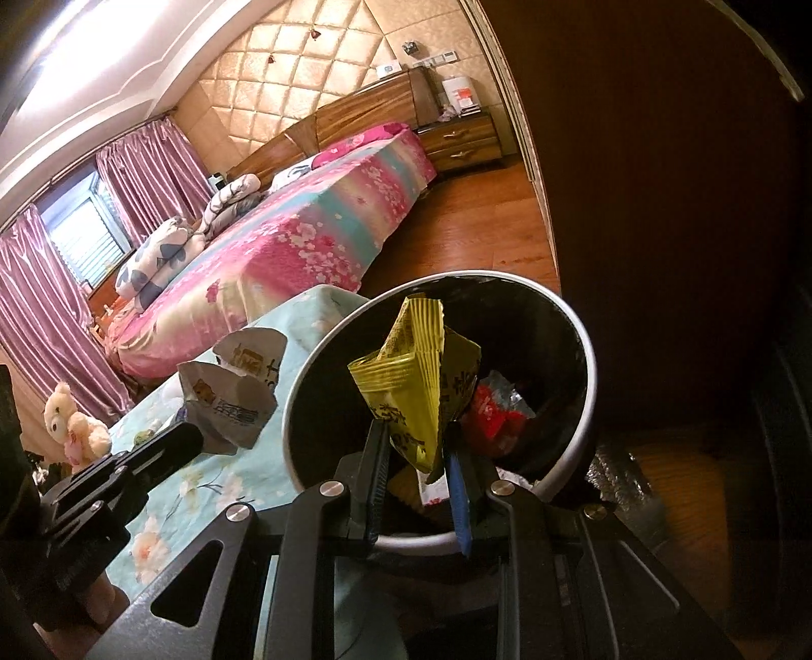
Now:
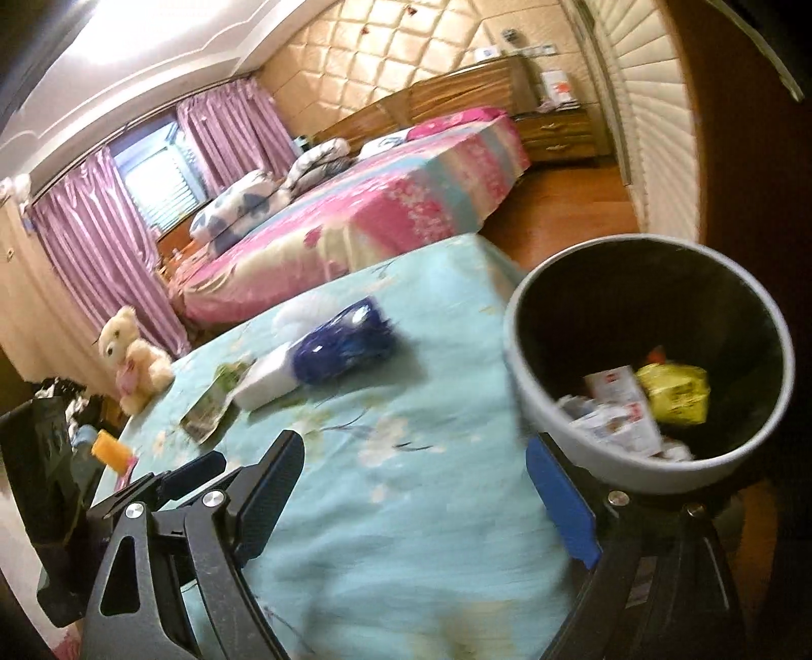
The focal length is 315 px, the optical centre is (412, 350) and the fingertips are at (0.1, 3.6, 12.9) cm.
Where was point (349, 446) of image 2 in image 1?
[211, 500]
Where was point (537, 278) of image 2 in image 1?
[330, 341]
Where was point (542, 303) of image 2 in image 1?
[333, 365]
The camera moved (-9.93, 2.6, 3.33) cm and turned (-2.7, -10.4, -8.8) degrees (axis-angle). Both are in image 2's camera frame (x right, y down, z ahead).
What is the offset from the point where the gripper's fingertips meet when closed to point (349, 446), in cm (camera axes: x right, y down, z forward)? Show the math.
In image 1: (211, 500)
Lens distortion: too large to triangulate
Depth by eye ≈ 19.3 cm
Right of the camera ≈ -4.1 cm
Down from the camera ≈ 6.1 cm
From the fingertips = (right, down, depth) - fingertips = (-4.1, 6.1, 19.3) - (0.1, 3.6, 12.9) = (-4.2, 2.5, 6.4) cm
If I closed now, would that point be between the fingertips? no
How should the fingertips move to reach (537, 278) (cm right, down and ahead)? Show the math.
In image 1: (330, 341)
Lens distortion: too large to triangulate
Depth by eye ≈ 19.1 cm
Right of the camera ≈ 8.2 cm
Down from the camera ≈ -4.7 cm
From the fingertips = (right, down, depth) - fingertips = (8.2, -4.7, 19.1) - (0.1, 3.6, 12.9) = (8.1, -8.3, 6.2) cm
If I closed now, would that point be between the fingertips? no
